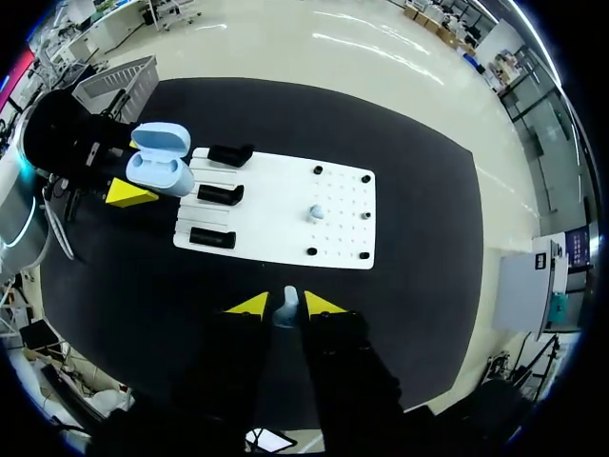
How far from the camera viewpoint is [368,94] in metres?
0.35

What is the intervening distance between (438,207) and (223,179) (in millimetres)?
395

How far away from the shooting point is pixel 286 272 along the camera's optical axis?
270mm

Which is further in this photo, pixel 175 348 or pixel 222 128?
pixel 222 128

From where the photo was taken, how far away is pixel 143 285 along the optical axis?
236 millimetres

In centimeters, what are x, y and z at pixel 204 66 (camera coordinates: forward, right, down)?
(29.7, -18.7, -32.9)

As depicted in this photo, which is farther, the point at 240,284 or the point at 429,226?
the point at 429,226

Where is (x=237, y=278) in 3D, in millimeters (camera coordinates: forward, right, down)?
(260, -76, 76)

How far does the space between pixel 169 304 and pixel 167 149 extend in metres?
0.24

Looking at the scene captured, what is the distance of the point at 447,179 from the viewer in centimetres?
34.3

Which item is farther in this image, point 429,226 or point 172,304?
point 429,226

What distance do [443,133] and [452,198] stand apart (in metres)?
0.19

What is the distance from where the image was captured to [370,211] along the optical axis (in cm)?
29.9

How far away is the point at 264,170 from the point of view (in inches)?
11.34

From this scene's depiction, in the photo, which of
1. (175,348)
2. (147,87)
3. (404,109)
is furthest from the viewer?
(404,109)

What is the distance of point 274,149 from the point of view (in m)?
0.30

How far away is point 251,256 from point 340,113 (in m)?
0.30

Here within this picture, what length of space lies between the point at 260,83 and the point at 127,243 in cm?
37.7

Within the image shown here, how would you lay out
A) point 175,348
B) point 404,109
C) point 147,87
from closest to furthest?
point 175,348
point 147,87
point 404,109

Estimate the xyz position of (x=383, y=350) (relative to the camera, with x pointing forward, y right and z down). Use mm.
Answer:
(265, 152, 217)

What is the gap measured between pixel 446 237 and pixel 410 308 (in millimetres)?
161

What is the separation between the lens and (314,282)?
273 mm

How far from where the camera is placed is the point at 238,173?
0.28 m
